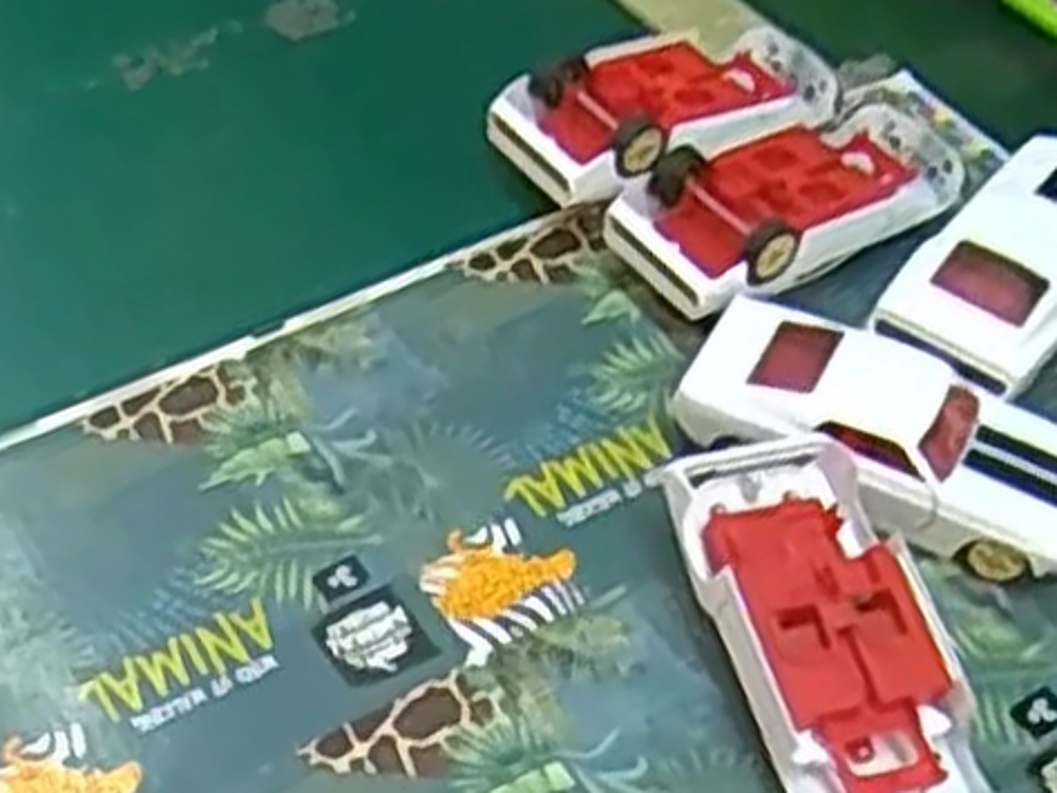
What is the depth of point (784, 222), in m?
0.534
